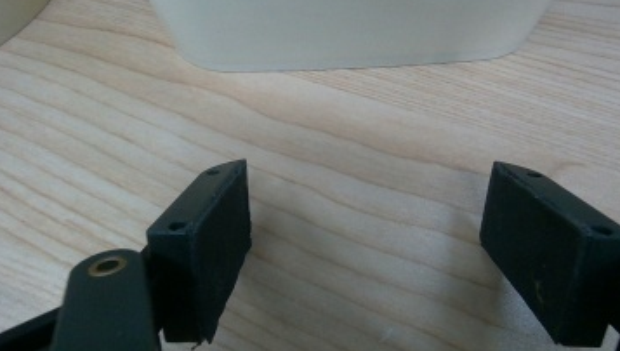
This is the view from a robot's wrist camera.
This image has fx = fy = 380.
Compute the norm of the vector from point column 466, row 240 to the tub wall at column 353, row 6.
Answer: ~0.074 m
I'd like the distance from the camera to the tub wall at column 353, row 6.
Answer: ~0.107 m
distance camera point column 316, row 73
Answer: ~0.137 m
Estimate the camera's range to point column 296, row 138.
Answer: ~0.124 m
